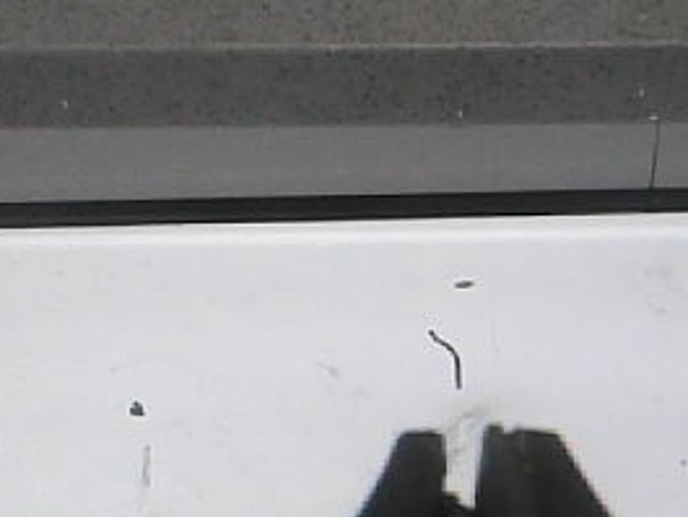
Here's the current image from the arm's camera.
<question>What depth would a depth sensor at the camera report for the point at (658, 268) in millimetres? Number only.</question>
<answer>554</answer>
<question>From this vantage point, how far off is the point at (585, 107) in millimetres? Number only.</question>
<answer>542</answer>
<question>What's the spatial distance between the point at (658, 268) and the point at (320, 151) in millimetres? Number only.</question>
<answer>159</answer>
